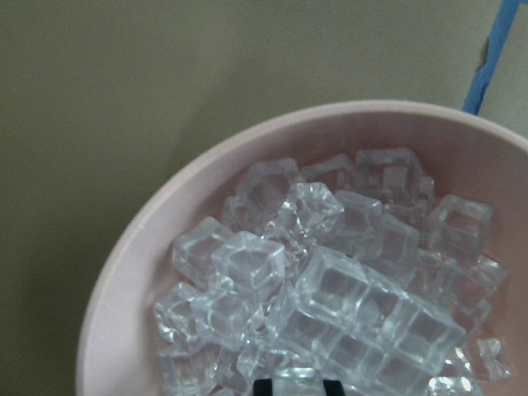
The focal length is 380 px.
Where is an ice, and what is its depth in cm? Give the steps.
Pixel: (193, 247)
Edge pixels: (184, 275), (212, 217)
Size in the image = sqrt((212 - 184)^2 + (275 - 217)^2) = 64 px
True size: about 2.9 cm
Depth = focal length * true size / size in the image = 380 * 2.9 / 64 = 17.2 cm
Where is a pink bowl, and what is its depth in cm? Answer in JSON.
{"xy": [475, 160], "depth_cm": 14.5}
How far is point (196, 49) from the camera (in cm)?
20.6
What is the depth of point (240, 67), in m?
0.208
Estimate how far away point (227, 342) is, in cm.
17.2
